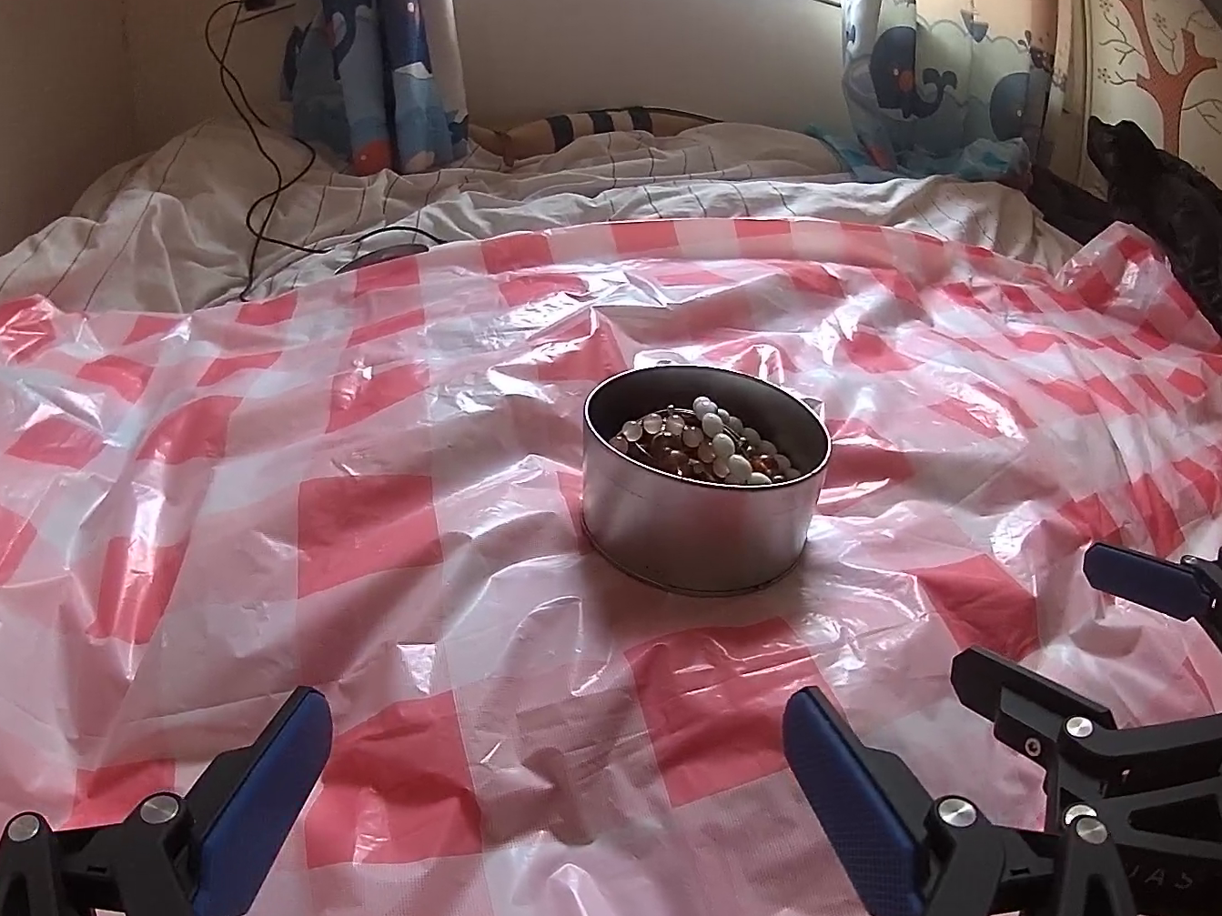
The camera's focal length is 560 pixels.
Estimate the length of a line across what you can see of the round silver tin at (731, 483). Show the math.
True span ≈ 8.6 cm
Opposite edges: (583, 467), (819, 493)
Span in pixels = √((819 − 583)² + (493 − 467)²) = 237 px
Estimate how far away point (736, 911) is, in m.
0.119
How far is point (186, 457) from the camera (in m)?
0.247
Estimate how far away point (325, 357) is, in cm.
33.2
